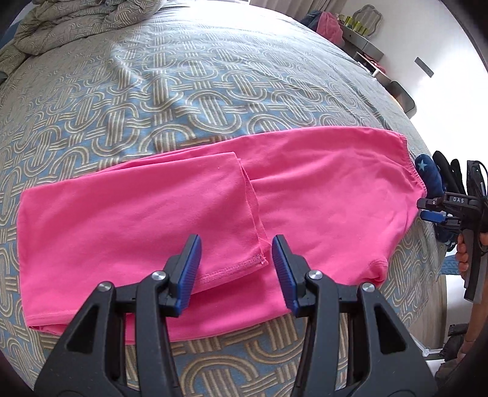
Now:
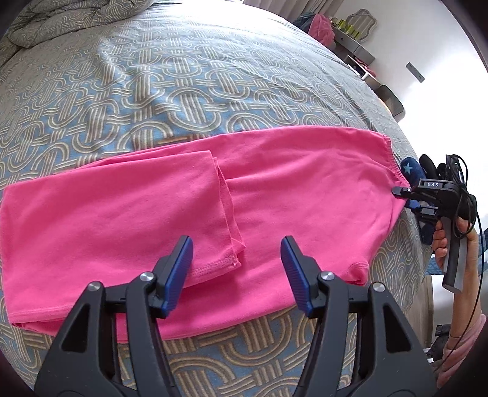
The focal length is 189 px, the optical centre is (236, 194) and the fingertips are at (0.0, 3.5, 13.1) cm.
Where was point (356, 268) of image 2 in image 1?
[376, 265]
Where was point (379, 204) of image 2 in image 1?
[396, 202]
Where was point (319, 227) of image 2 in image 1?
[341, 226]
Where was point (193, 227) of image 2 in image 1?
[221, 227]
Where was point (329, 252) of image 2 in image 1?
[350, 250]
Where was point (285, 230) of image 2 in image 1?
[308, 229]
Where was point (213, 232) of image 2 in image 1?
[241, 232]
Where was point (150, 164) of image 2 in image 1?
[176, 166]
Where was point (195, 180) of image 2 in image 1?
[221, 181]
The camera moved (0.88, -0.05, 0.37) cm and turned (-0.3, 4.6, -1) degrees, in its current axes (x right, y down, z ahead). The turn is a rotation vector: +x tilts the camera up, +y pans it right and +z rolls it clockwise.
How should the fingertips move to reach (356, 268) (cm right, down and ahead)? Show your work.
In image 1: (376, 265)
Lens distortion: too large to triangulate
Estimated depth ~ 14.6 cm
Right of the camera ~ 11.7 cm
Down from the camera ~ 7.2 cm
Offset = (right, down, depth) - fingertips = (11.7, 7.2, 14.6) - (0.0, 3.5, 13.1) = (11.7, 3.7, 1.5) cm
Between the fingers? no
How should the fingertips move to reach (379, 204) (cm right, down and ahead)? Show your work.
In image 1: (396, 202)
Lens distortion: too large to triangulate
Estimated depth ~ 21.9 cm
Right of the camera ~ 21.2 cm
Down from the camera ~ 1.4 cm
Offset = (right, down, depth) - fingertips = (21.2, 1.4, 21.9) - (0.0, 3.5, 13.1) = (21.2, -2.1, 8.8) cm
Between the fingers? no
